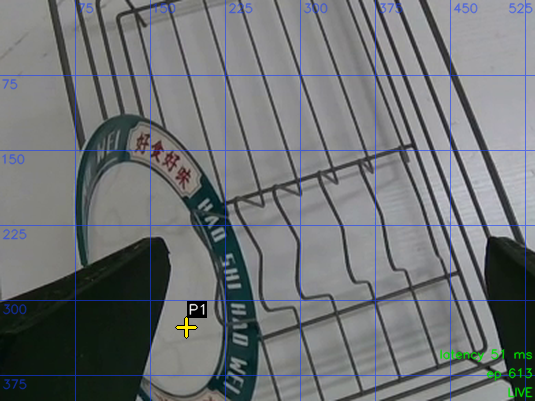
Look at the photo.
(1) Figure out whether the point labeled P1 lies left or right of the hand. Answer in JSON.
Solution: {"answer": "left"}
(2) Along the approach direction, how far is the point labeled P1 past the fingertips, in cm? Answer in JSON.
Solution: {"answer_cm": 7.6}
